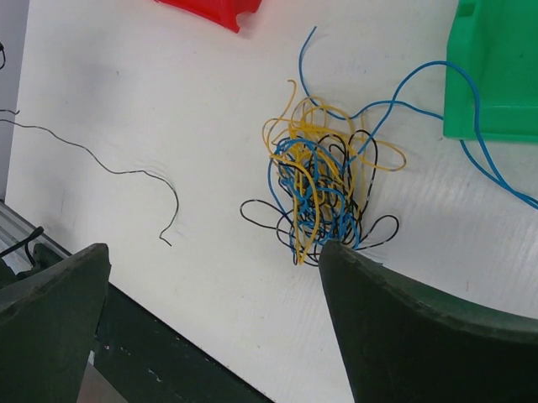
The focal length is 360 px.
Assuming the fingertips can cover 10 cm in a straight line, is the green plastic bin seen at (509, 45) close enough for them to reach?
1. Yes
2. No
Answer:
2.
Taking the green plastic bin seen at (509, 45) as the reference point, is the red plastic two-compartment bin seen at (225, 18) to the right or to the left in the picture?
1. right
2. left
Answer:
2.
Does forward motion of 10 cm put the gripper's fingertips on the far side of the point level with the red plastic two-compartment bin seen at (225, 18)?
1. Yes
2. No
Answer:
2.
